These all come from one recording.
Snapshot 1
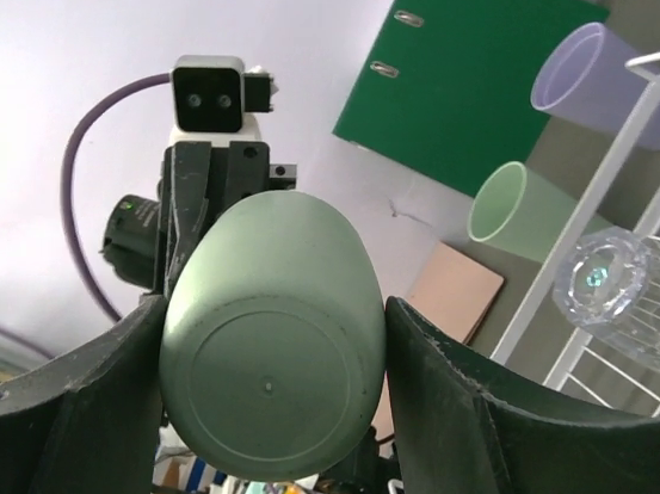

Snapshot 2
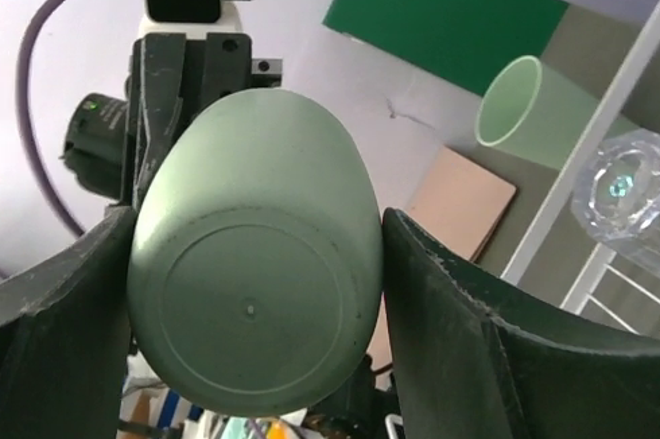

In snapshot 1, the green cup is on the right.
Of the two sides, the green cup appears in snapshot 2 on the right.
